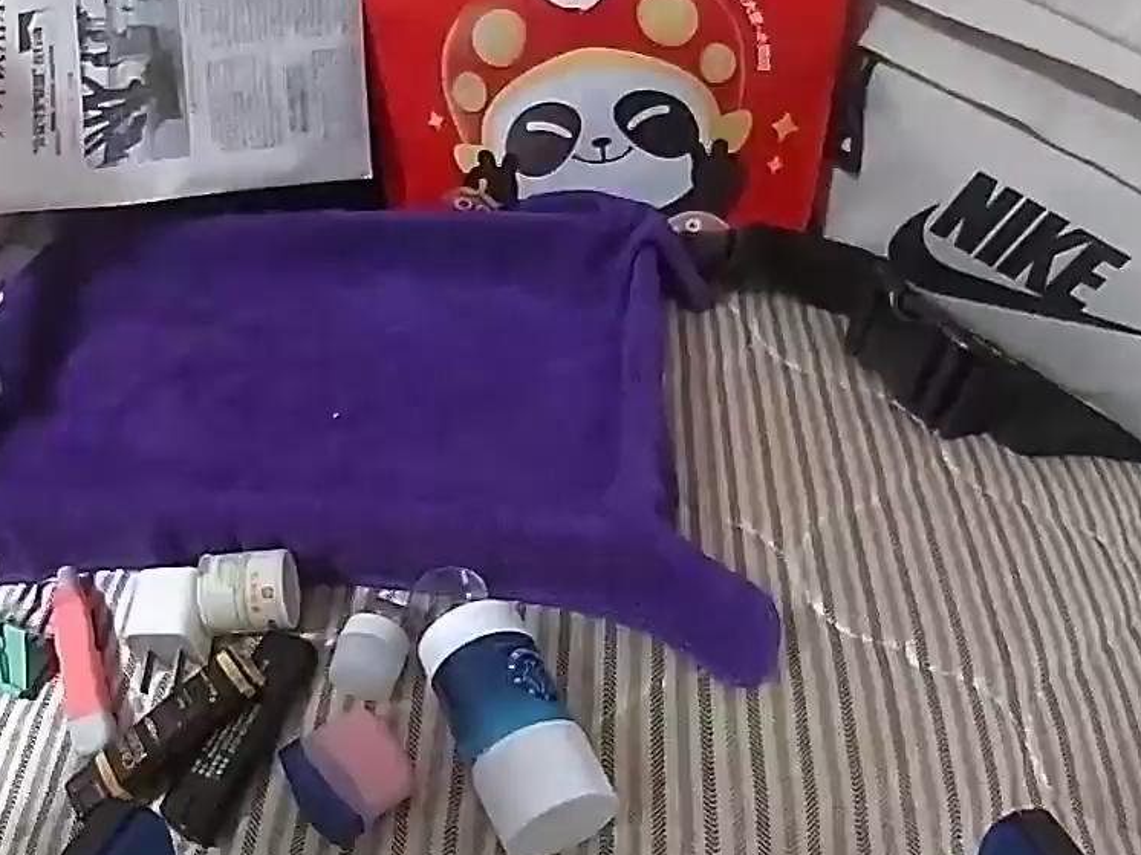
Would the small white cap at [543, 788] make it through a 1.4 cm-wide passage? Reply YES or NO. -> NO
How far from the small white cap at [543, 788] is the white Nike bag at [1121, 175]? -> 33.5 cm
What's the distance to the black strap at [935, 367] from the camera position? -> 38.9 cm
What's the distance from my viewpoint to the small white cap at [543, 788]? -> 25.3 cm
